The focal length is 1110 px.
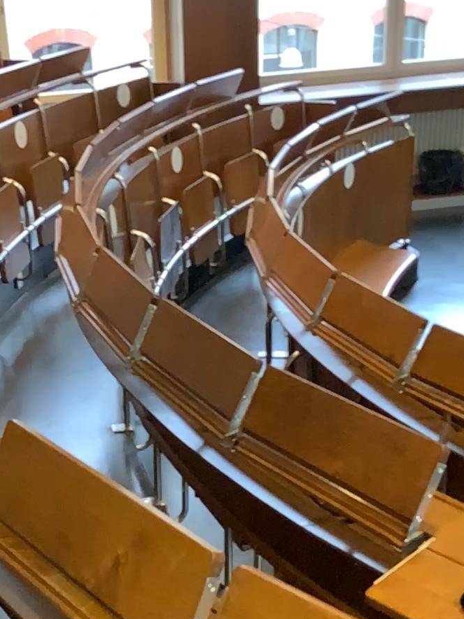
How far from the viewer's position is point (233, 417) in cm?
263

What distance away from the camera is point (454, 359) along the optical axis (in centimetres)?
323

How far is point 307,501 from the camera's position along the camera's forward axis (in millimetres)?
2433

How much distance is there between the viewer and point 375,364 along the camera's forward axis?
359cm

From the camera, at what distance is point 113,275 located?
3.36 meters

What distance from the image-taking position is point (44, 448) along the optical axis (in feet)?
5.85

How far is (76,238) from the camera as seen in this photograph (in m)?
3.74

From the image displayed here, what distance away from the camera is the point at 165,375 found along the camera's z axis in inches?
118
